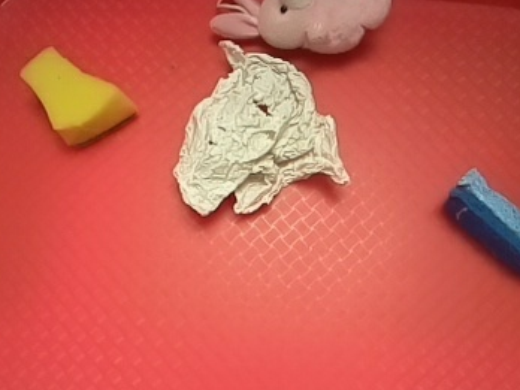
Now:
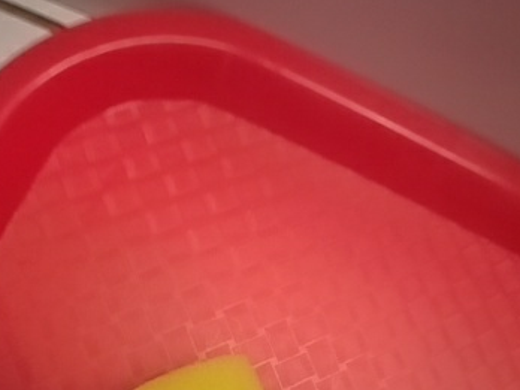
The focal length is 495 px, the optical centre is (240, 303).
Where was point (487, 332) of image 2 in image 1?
[174, 20]
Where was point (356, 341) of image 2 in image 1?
[116, 44]
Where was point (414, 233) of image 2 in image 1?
out of view
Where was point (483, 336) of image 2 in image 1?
[172, 22]
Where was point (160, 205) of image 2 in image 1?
[28, 28]
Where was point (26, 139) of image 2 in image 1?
out of view
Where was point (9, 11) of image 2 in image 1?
out of view
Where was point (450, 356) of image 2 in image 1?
[158, 35]
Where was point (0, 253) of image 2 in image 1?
out of view
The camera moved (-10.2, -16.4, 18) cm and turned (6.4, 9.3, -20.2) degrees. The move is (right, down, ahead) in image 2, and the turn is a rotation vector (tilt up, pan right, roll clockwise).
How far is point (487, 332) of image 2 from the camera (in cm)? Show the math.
In image 1: (174, 20)
Lens distortion: too large to triangulate
Estimated depth ~ 13.5 cm
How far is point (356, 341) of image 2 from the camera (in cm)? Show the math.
In image 1: (116, 44)
Lens distortion: too large to triangulate
Estimated depth ~ 12.8 cm
